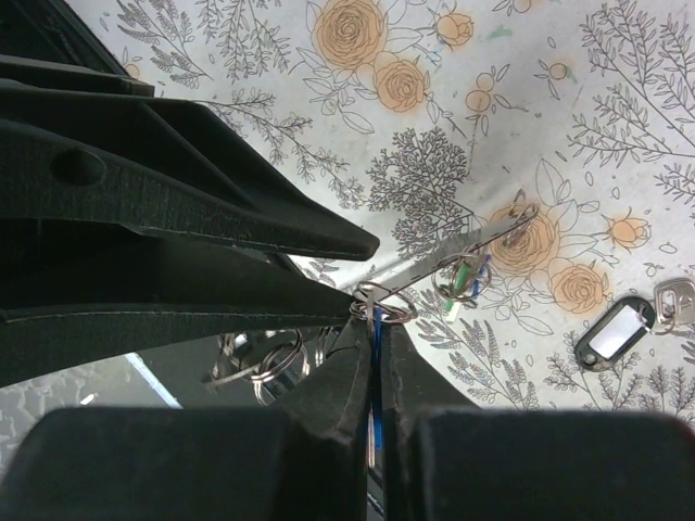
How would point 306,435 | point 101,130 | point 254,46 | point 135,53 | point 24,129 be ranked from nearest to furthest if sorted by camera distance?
1. point 306,435
2. point 24,129
3. point 101,130
4. point 254,46
5. point 135,53

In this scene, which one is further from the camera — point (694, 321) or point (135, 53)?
point (135, 53)

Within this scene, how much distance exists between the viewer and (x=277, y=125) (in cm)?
27.7

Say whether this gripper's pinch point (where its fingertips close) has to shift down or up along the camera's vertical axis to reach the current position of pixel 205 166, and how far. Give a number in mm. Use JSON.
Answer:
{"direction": "up", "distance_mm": 46}

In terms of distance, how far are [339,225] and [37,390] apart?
1.070ft

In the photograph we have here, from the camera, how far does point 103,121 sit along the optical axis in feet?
0.409

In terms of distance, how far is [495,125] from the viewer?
0.246 metres

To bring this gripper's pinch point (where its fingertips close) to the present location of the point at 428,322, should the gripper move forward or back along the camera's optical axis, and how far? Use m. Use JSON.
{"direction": "forward", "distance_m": 0.124}

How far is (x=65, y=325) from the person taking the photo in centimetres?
11.7

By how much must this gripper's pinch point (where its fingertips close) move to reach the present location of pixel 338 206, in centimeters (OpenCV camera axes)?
(-1.4, -5.1, 12.7)

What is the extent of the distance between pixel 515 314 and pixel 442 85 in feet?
0.433

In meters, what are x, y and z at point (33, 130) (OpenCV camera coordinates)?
(-0.061, -0.025, 0.095)

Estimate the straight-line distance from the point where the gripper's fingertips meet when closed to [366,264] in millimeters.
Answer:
129

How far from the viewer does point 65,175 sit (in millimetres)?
101

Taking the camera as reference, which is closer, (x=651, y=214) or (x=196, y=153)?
(x=196, y=153)

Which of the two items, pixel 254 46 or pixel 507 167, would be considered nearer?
pixel 507 167

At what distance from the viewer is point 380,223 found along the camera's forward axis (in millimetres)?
271

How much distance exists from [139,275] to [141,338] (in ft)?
0.063

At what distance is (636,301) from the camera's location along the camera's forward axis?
23.9 centimetres

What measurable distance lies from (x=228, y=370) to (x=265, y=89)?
0.176m

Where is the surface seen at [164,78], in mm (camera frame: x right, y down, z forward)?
(-110, -110, 291)

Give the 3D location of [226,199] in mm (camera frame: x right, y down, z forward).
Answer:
(-33, -17, 132)

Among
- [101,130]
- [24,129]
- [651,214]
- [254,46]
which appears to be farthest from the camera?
[254,46]

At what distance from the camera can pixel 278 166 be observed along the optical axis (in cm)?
28.1

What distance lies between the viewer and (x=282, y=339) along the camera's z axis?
0.298 m

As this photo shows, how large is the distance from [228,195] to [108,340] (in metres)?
0.049
